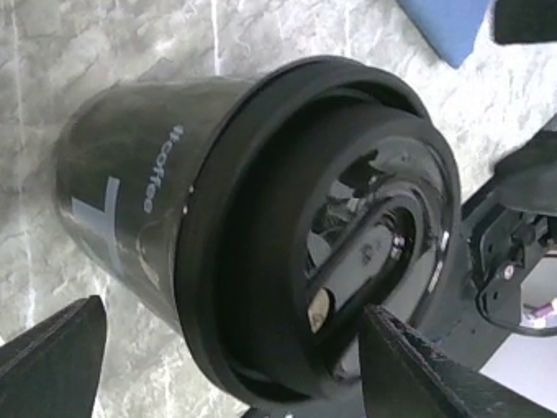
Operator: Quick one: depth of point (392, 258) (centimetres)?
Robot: Around 16.2 cm
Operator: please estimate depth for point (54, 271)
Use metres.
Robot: Around 0.218 m
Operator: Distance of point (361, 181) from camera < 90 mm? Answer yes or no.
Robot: No
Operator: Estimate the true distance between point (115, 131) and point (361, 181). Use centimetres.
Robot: Around 7.2 cm
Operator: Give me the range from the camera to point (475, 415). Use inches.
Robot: Around 3.3 in
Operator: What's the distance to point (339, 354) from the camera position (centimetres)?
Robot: Around 14.8 cm
